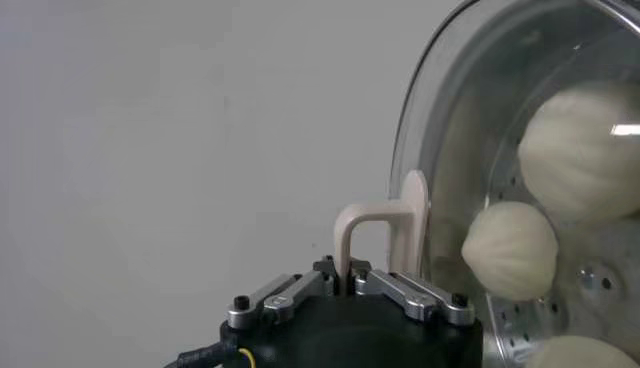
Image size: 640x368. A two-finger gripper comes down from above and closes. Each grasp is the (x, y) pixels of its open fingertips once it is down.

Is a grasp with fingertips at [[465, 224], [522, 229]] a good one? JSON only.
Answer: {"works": false, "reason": "slips"}

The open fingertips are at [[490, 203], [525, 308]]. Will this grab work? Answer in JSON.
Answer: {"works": true}

